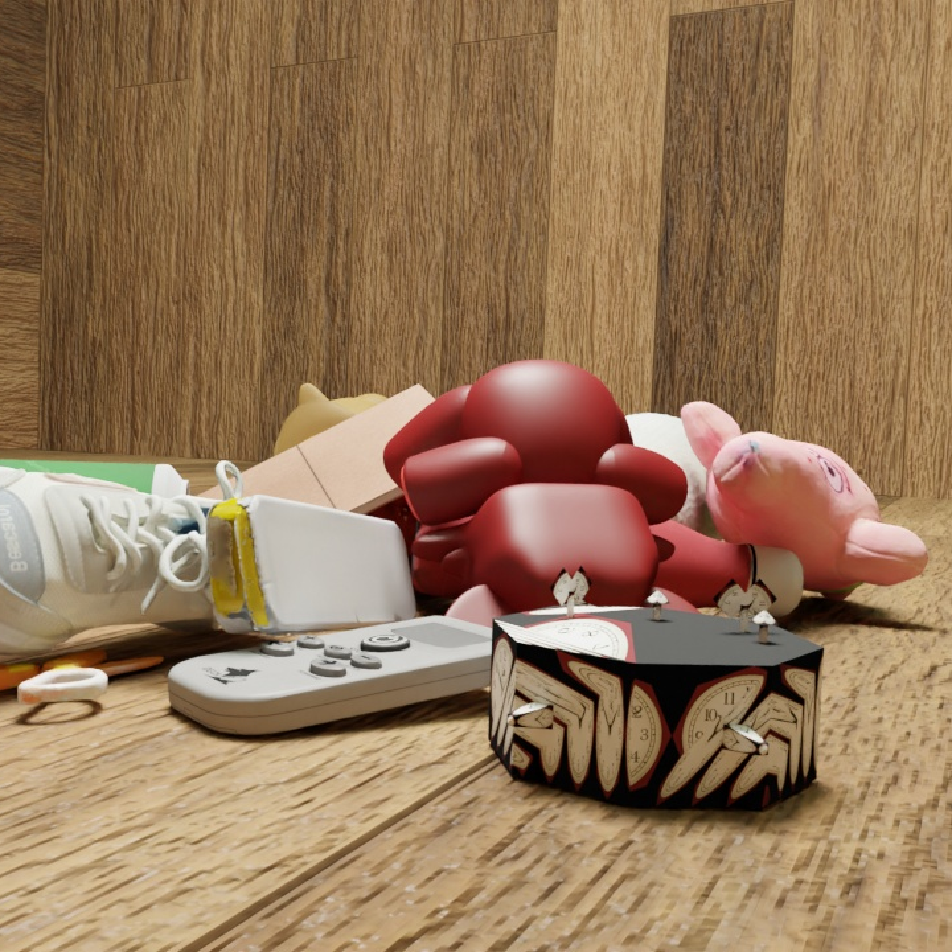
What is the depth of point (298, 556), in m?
0.60
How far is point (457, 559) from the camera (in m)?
0.73
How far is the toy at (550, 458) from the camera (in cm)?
65.8
